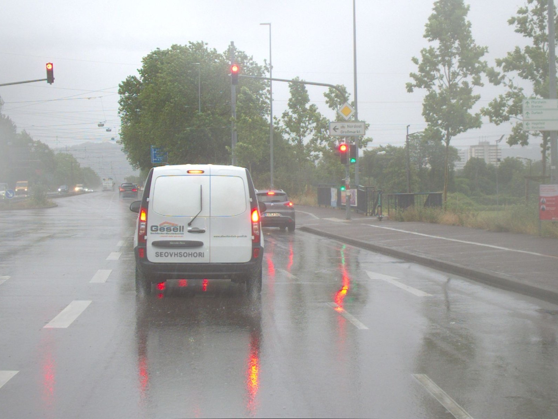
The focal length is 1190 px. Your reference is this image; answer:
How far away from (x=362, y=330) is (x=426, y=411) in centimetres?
4294

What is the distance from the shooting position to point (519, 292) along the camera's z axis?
17.0 m

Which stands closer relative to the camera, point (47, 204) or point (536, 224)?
point (536, 224)

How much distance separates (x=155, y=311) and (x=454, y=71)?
1209 inches

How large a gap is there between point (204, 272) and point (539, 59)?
20069mm

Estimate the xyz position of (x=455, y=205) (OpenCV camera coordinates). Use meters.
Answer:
(6.52, -0.14, 44.28)

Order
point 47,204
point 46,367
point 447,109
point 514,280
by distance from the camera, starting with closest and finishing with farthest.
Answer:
point 46,367
point 514,280
point 447,109
point 47,204

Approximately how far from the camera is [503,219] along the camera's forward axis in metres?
32.3

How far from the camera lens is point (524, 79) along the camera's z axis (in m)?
33.5

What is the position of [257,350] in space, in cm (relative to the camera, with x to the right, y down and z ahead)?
(-28, 184, 1572)

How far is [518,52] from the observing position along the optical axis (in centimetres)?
3394

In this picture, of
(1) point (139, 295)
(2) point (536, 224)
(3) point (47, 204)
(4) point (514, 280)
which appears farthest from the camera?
(3) point (47, 204)

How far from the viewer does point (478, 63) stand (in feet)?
144

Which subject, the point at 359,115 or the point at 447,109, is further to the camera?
the point at 359,115

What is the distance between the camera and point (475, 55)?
1724 inches

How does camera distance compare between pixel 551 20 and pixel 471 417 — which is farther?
pixel 551 20

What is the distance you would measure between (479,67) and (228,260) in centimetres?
3004

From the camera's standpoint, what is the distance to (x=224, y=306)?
16.3m

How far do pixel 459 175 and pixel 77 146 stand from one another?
30.4 metres

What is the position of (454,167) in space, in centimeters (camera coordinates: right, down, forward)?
(650, -156, 4433)

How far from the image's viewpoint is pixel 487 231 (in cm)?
3236

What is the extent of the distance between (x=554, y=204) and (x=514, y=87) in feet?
19.3

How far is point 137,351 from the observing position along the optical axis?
15500 mm
